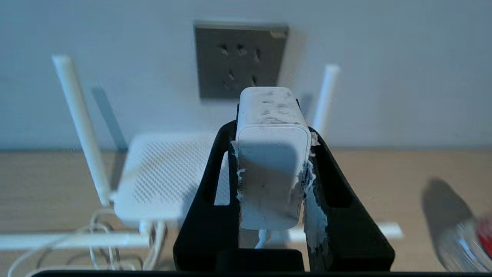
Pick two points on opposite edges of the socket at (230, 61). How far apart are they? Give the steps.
Physical size: about 9.0 cm
Edge pixels: (196, 61), (281, 62)
Apparent size = sqrt((281 - 196)^2 + (62 - 61)^2) = 85 px
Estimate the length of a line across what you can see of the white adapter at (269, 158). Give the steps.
Physical size: about 3.0 cm
Edge pixels: (236, 158), (308, 158)
Apparent size = 308 - 236 = 72 px
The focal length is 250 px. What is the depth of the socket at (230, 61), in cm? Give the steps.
Distance = focal length * physical size / apparent size = 250 * 9.0 / 85 = 26.5 cm
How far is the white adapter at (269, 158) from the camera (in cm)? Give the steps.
Distance = focal length * physical size / apparent size = 250 * 3.0 / 72 = 10.4 cm
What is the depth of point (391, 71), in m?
0.300
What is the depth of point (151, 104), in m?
0.307
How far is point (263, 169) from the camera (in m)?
0.106
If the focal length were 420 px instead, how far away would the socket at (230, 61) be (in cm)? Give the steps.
Distance = focal length * physical size / apparent size = 420 * 9.0 / 85 = 44.5 cm
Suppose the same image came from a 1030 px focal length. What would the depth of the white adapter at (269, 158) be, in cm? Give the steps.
Distance = focal length * physical size / apparent size = 1030 * 3.0 / 72 = 42.9 cm
